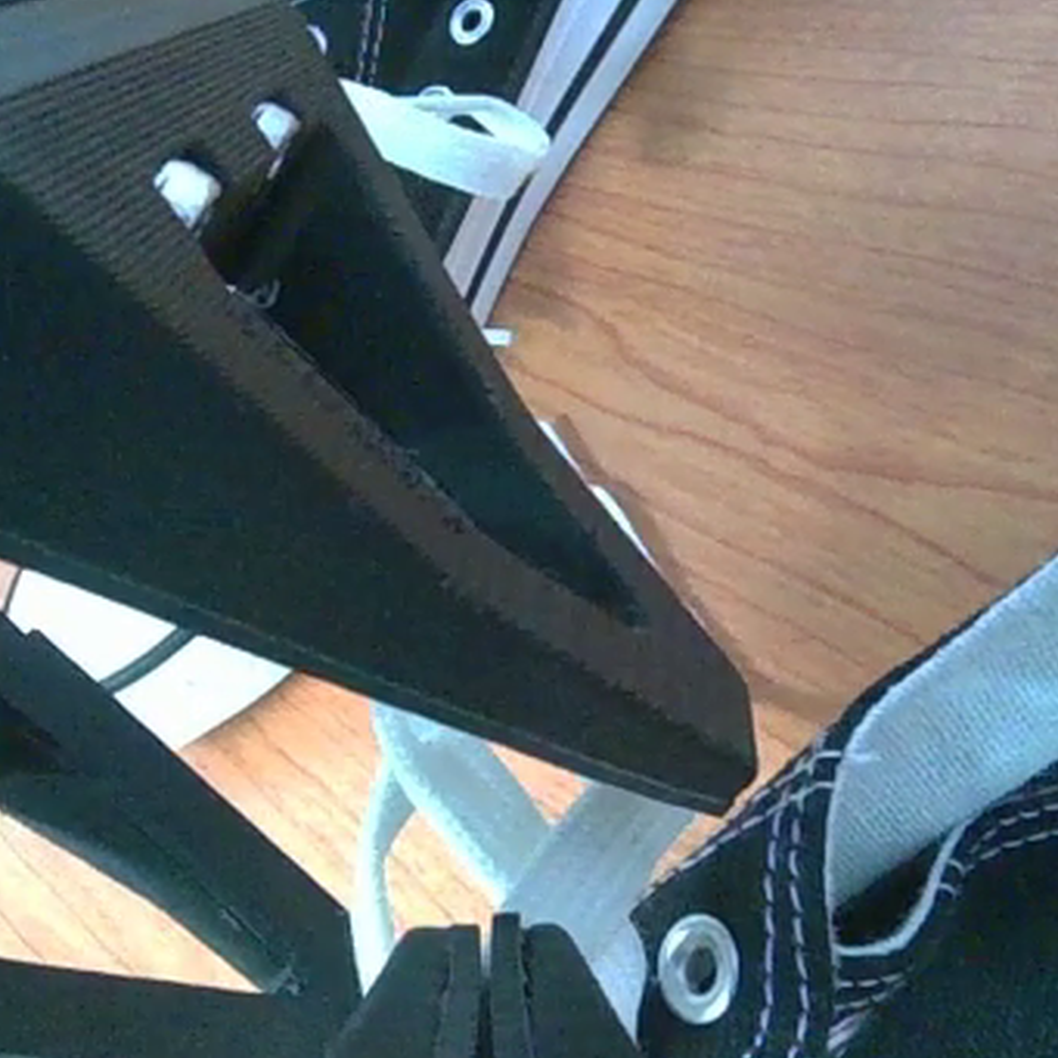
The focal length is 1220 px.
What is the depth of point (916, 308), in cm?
18.9
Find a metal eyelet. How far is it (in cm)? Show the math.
Location: (699, 954)
Endpoints: (685, 1018), (711, 916)
Span in the image = sqrt((711 - 685)**2 + (1018 - 916)**2) = 105 px
Real span ~ 1.0 cm
Distance from the camera = focal length * real span / span in the image = 1220 * 1.0 / 105 = 11.6 cm
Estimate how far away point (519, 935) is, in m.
0.089
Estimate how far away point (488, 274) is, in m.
0.243
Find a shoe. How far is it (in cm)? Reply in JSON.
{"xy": [485, 32], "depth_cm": 22.5}
